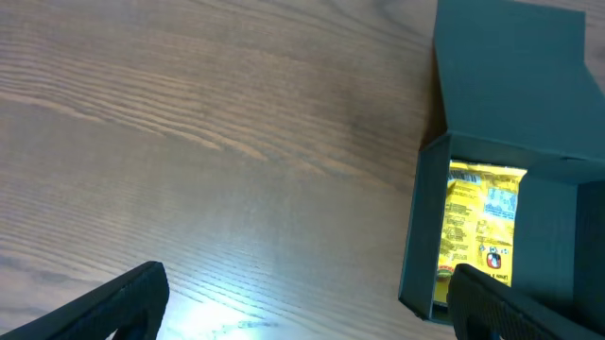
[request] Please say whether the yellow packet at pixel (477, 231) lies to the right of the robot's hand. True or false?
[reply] True
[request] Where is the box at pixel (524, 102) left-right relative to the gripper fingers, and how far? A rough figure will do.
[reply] Right by 25 centimeters
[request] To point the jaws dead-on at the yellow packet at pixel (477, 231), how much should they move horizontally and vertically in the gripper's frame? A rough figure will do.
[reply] Right by 19 centimeters and down by 13 centimeters
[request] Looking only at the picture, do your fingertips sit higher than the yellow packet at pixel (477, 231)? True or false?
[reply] False
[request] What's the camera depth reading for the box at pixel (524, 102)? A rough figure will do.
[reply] About 34 centimeters
